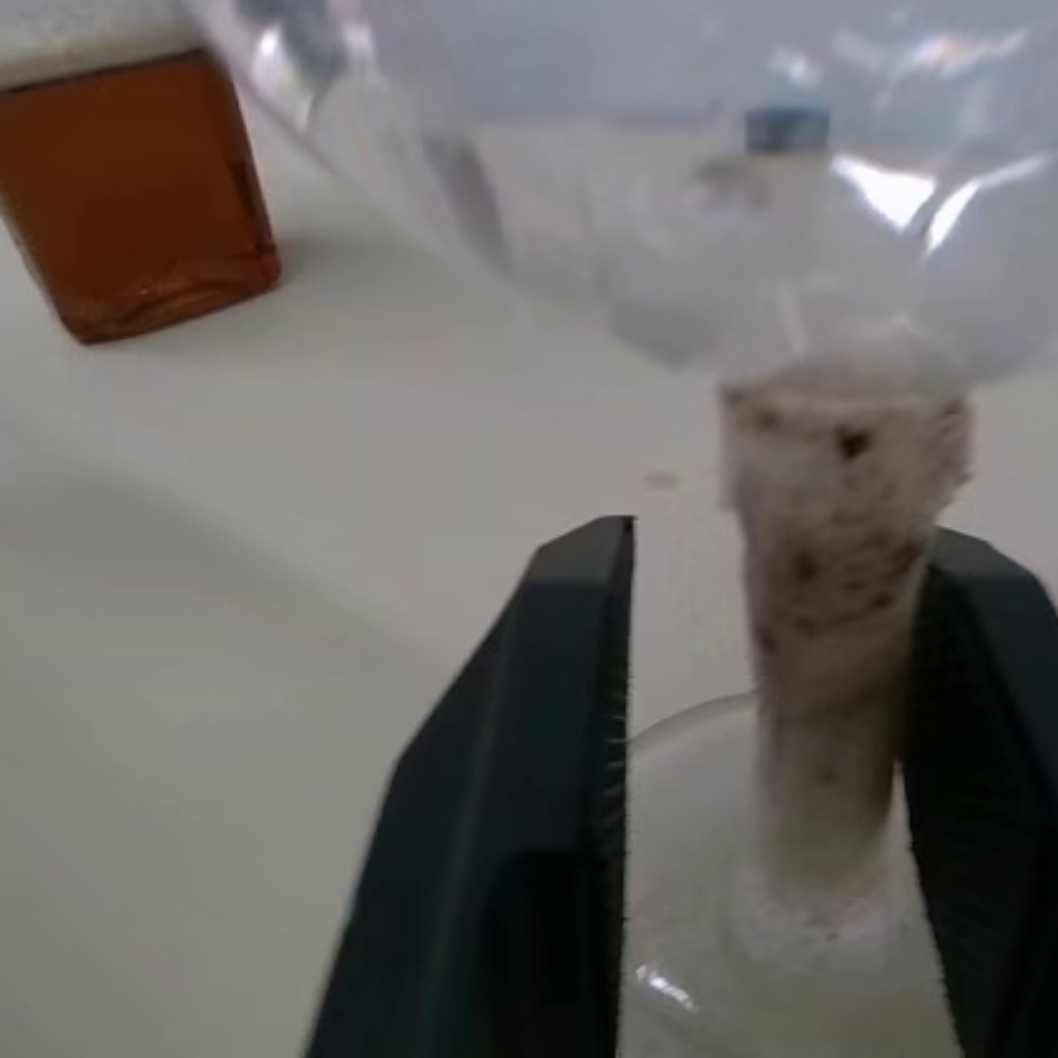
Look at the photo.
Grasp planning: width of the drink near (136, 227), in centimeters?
5.8cm

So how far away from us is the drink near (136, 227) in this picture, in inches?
9.6in

